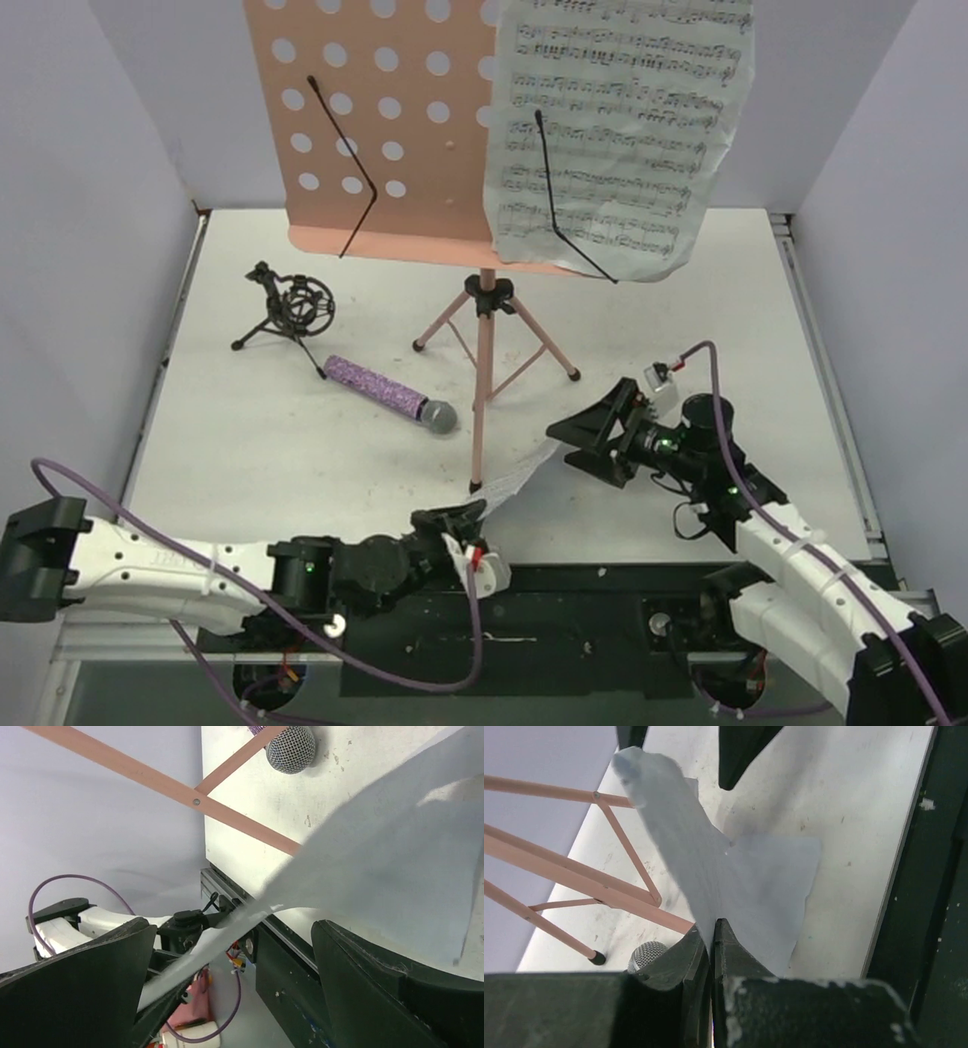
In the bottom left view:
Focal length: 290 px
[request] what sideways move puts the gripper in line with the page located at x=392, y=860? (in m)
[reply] 0.126 metres right
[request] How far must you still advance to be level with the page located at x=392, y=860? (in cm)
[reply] 8.2 centimetres
